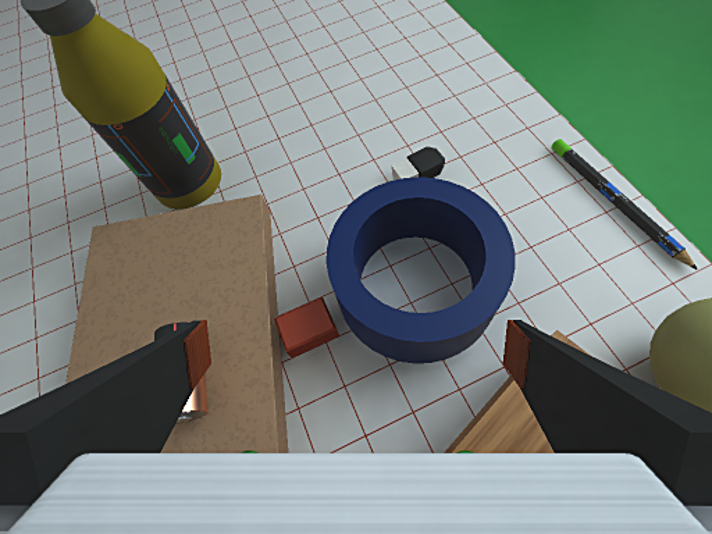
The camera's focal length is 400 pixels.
Query: i need the depth for the surface at (559, 337)
Measure in meters.
Result: 0.196
Query: Depth ordering question: the surface at (47, 84) in front of the box near (187, 285) relative to the camera? Yes or no?
Result: no
Query: depth from camera for the pencil near (623, 203)
Measure in meters.
Result: 0.278
Query: Which of the plug near (420, 164) and the block near (306, 327) is at the front, depth-wise?
Result: block
